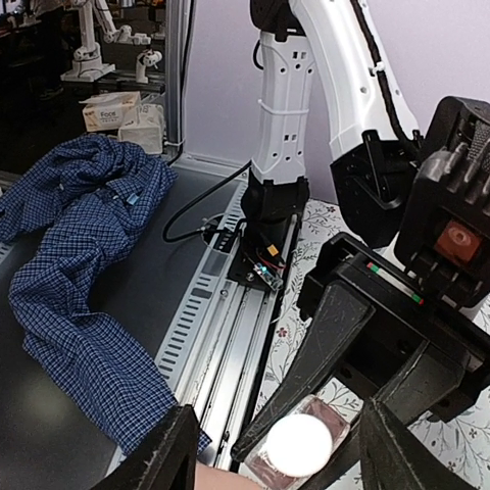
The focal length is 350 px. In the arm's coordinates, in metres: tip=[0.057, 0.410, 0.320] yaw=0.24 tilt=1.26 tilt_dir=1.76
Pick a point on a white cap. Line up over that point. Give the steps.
White cap: pixel (298, 446)
Spot straight below the gripper: (268, 437)
Offset right in the image ≈ 0.002 m
Offset up in the image ≈ -0.013 m
Image right, in the arm's axes = (cos(yaw), sin(yaw)) = (cos(0.24), sin(0.24)) = (0.971, 0.238)
Image up, in the arm's axes = (-sin(yaw), cos(yaw)) = (-0.238, 0.971)
Move = offset right × image right + offset up × image up = 0.002 × (0.971, 0.238) + (-0.013) × (-0.238, 0.971) = (0.005, -0.012) m
Target = tip + move = (0.057, 0.410) + (0.005, -0.012) = (0.062, 0.398) m
Distance to move = √(0.005² + (-0.012)²) = 0.013 m
Lined up before moving (within 0.02 m)? 0.013 < 0.02, so yes
